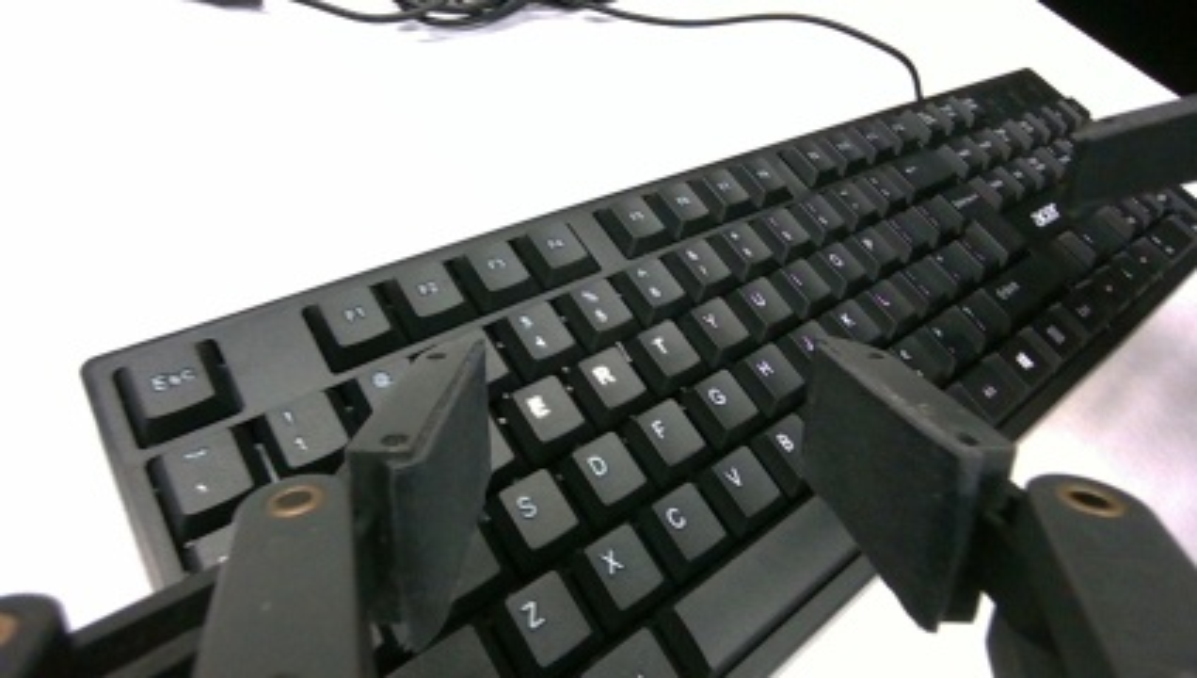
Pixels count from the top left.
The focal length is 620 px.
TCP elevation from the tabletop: 6 centimeters.
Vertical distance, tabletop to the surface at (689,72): 0 centimeters.
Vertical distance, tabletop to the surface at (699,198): 2 centimeters.
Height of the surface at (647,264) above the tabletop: 2 centimeters.
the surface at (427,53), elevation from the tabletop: 0 centimeters.
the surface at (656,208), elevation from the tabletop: 2 centimeters.
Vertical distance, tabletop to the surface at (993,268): 2 centimeters.
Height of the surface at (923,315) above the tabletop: 2 centimeters.
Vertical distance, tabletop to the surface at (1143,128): 8 centimeters.
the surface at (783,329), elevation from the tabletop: 2 centimeters.
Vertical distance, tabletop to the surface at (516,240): 2 centimeters.
